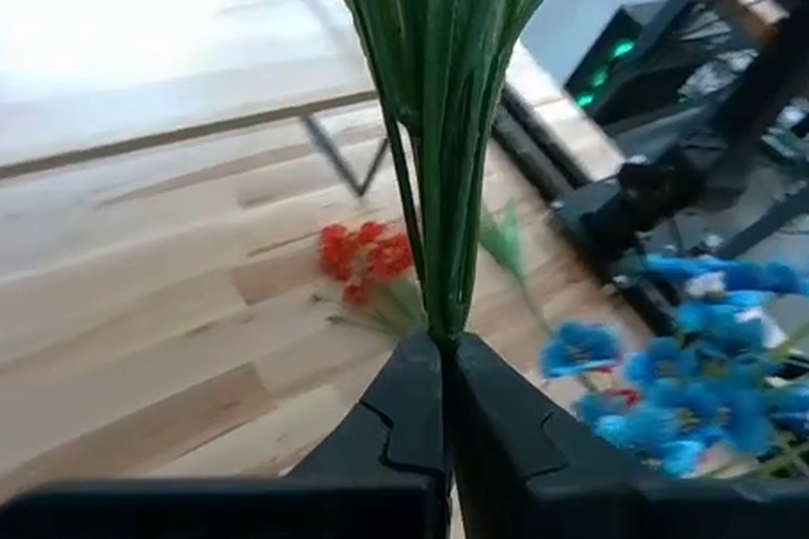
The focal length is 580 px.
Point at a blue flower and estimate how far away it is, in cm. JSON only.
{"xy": [582, 348], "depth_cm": 23.5}
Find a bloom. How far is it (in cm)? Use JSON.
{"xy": [666, 362], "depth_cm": 25.1}
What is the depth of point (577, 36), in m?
2.737
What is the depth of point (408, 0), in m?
0.095
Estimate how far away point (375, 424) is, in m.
0.069
